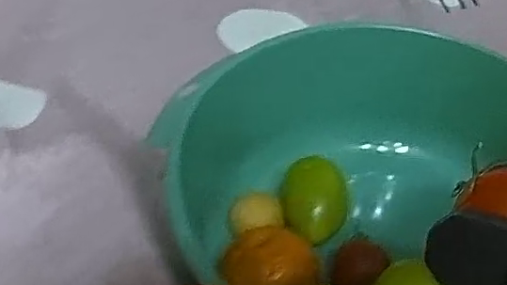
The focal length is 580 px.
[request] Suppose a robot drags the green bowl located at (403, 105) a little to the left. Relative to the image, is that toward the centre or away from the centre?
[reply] toward the centre
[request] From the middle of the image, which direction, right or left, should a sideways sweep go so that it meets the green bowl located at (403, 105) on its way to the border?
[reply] right
